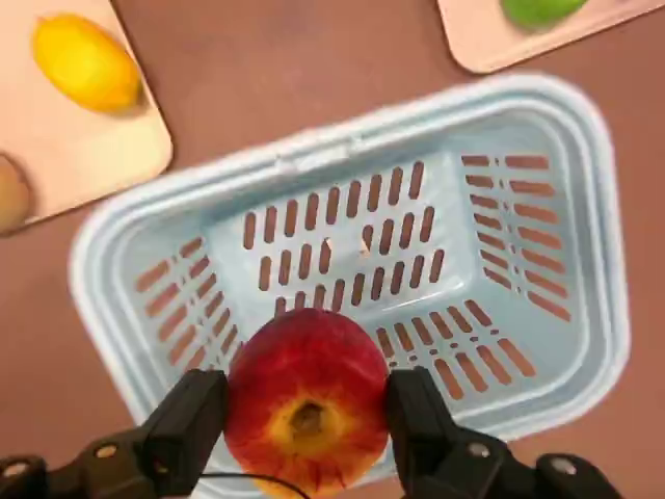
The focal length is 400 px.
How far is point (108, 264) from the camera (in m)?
0.23
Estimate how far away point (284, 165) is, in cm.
22.3
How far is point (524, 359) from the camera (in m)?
0.32
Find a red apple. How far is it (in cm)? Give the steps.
Pixel: (307, 399)
Edge pixels: (228, 403), (382, 403)
Size in the image = 382 − 228 = 154 px
Real size ≈ 5.1 cm
Depth = focal length × real size ÷ size in the image = 400 × 5.1 ÷ 154 = 13.2 cm
